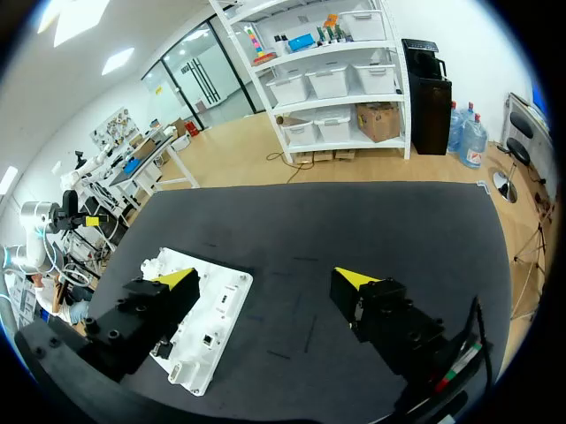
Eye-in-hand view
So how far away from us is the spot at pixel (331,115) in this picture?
130.8 centimetres.
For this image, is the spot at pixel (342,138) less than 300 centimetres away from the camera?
Yes.
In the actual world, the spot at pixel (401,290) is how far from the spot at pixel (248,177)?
177.4 centimetres.
